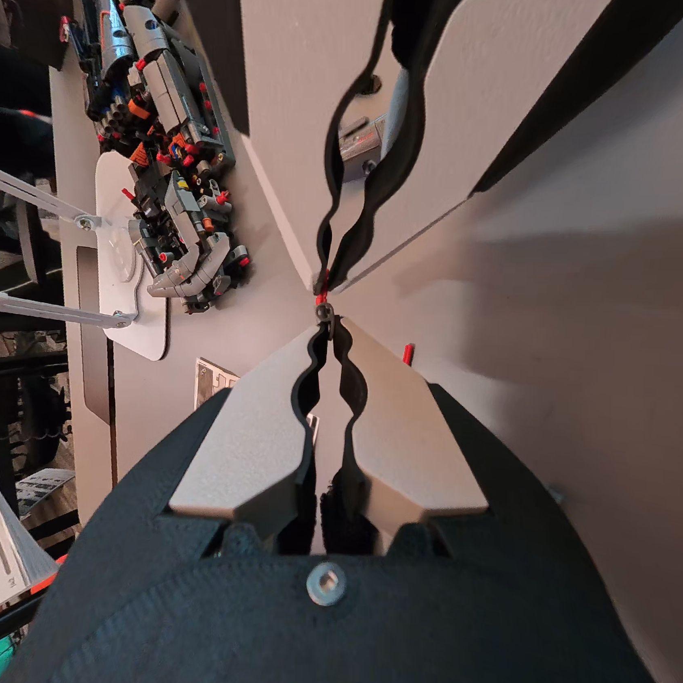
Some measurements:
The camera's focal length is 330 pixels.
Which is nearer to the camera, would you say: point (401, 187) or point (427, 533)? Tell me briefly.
Point (427, 533), I think.
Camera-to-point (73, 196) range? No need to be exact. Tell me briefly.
18 inches.
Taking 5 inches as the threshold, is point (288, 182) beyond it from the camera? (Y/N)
N
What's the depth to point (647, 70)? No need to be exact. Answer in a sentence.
It's about 6 inches away.
